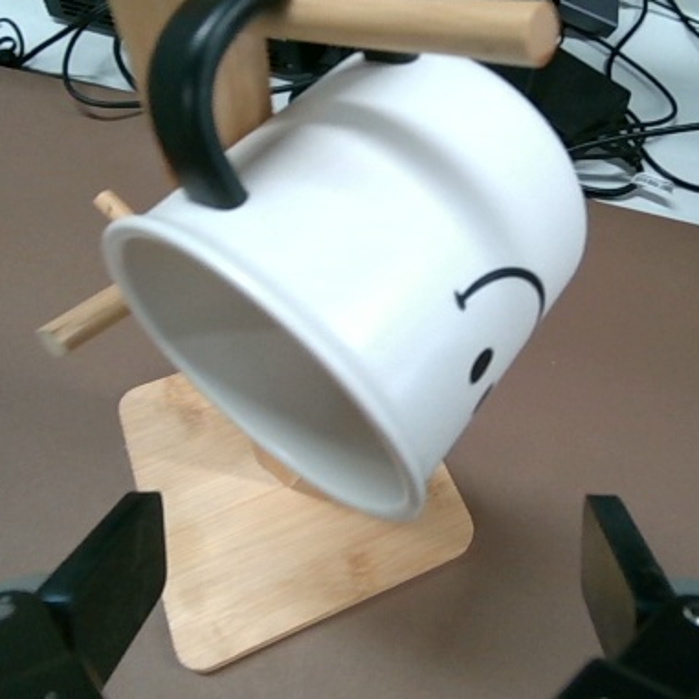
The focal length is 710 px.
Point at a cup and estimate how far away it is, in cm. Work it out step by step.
Position in the image: (345, 272)
Edges: (149, 80), (509, 364)
Size in the image = √((509 − 149)² + (364 − 80)²) = 459 px
Actual size ≈ 9.5 cm
Distance = focal length × actual size ÷ size in the image = 710 × 9.5 ÷ 459 = 14.7 cm
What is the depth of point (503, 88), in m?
0.169
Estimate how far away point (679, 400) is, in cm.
44.6
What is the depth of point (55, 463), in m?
0.398
